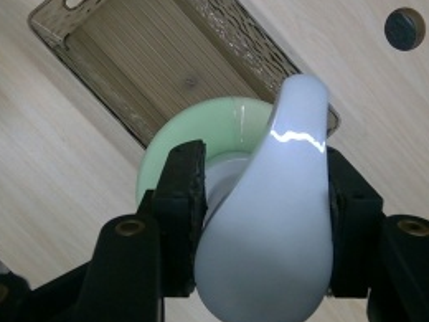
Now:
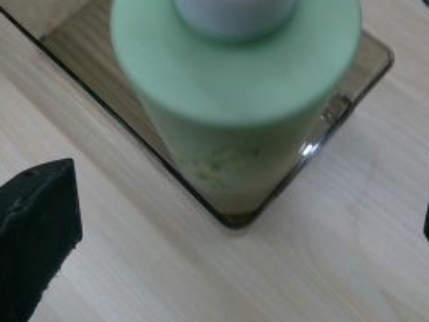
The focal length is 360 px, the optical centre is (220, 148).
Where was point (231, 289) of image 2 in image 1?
hidden
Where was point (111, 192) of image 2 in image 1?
[131, 173]
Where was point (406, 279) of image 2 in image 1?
hidden
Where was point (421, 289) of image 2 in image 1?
hidden
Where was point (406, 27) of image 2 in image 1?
[366, 58]
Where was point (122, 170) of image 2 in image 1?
[139, 158]
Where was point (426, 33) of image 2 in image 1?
[380, 65]
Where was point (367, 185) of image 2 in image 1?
hidden
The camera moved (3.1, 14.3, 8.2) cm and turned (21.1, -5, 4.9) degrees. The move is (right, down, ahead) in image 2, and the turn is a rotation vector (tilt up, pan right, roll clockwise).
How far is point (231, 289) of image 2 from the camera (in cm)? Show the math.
Same point in image 1: hidden, so can't triangulate
Depth ≈ 26.1 cm
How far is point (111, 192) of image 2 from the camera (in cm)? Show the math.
Same point in image 1: (131, 173)
Lens distortion: small
Without the rotation = (131, 173) rotated by (-21.1, 5, -4.9) degrees = (165, 322)
Parallax in y = 322 - 192 = 130 px
Pixels from centre = 322 - 148 = 174 px
Depth = (focal length × move down - pixels from centre × move ahead) / parallax = (360 × 14.3 - 174 × 8.2) / 130 = (5148 - 1426.8) / 130 = 3721.2 / 130 = 28.6 cm
